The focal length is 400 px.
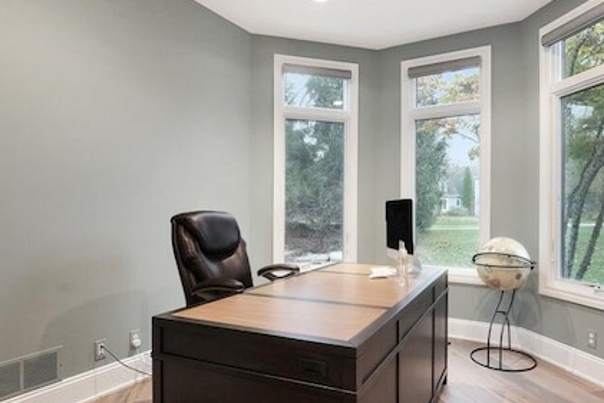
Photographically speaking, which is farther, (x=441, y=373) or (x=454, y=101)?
(x=454, y=101)

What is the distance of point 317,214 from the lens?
417 centimetres

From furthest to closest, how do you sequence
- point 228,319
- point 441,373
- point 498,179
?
point 498,179 > point 441,373 > point 228,319

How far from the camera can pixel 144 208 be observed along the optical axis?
3.02 meters

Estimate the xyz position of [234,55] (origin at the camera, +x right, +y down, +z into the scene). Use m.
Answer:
(-0.59, -1.33, 3.84)

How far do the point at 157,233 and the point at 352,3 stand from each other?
7.84 ft

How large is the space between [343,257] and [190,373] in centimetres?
285

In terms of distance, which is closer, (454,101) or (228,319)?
(228,319)

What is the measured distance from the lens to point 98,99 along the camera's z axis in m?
2.76

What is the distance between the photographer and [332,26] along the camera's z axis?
378 centimetres

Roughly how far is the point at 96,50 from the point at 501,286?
3.27 metres

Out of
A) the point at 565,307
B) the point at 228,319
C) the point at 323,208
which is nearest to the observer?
the point at 228,319

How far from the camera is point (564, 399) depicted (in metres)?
2.34

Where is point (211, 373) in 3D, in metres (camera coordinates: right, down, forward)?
(-0.30, 0.59, 1.39)

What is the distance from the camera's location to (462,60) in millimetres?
3740

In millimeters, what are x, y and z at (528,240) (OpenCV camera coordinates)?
(1979, 337, 3270)

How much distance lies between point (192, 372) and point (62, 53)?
2.12 metres

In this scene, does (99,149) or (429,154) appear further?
(429,154)

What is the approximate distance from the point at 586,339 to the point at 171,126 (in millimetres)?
3479

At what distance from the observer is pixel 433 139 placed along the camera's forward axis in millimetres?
3927

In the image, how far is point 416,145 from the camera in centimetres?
402

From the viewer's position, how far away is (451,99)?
12.5ft

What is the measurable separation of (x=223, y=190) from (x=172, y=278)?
89 centimetres
